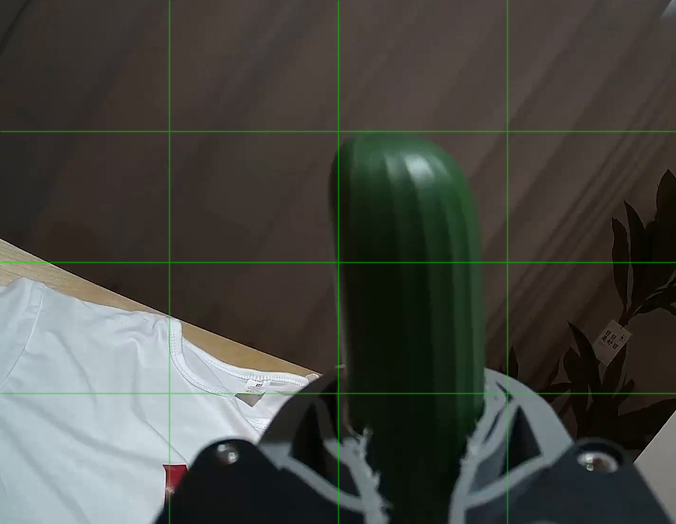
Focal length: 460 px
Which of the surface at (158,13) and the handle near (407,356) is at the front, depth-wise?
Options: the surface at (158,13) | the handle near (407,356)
the handle near (407,356)
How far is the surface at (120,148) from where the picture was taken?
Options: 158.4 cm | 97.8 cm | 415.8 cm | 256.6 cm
97.8 cm
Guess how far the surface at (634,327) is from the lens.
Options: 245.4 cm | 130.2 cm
130.2 cm
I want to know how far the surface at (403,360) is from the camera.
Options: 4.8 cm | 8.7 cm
8.7 cm
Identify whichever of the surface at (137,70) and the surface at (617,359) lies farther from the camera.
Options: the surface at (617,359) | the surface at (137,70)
the surface at (617,359)
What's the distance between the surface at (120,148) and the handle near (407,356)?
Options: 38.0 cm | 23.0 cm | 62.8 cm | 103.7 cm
103.7 cm
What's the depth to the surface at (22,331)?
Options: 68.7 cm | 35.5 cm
35.5 cm
